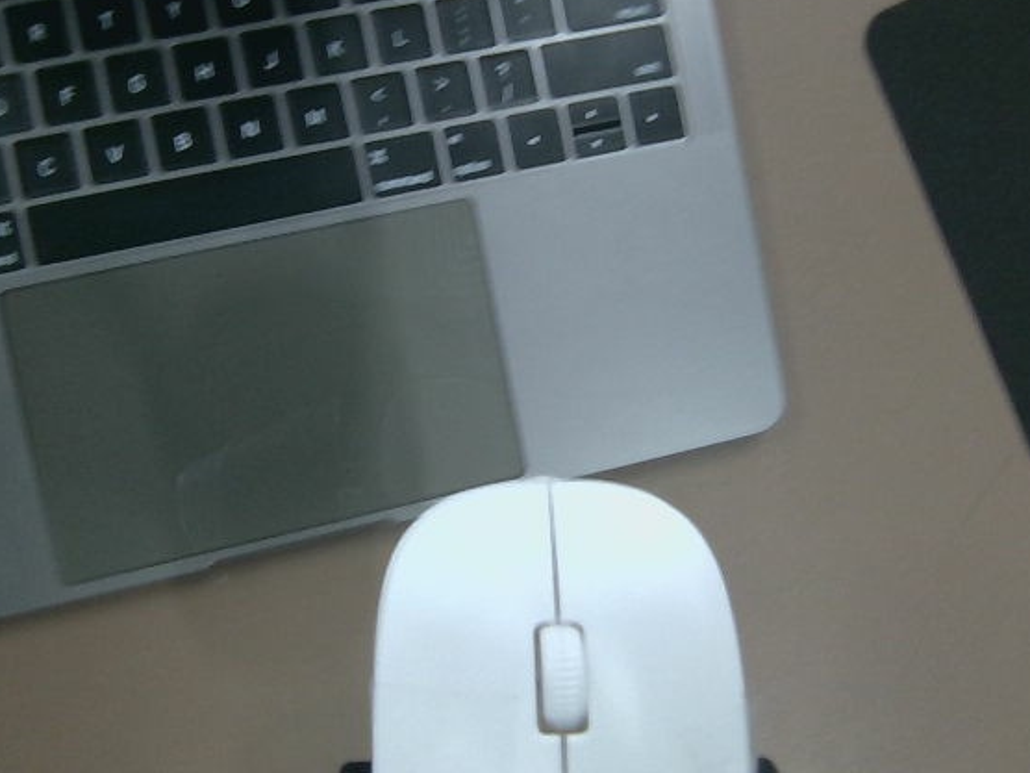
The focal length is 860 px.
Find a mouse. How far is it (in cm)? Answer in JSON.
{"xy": [558, 634], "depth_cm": 12.5}
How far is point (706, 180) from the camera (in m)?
0.267
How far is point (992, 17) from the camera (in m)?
0.285
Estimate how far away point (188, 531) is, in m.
0.251
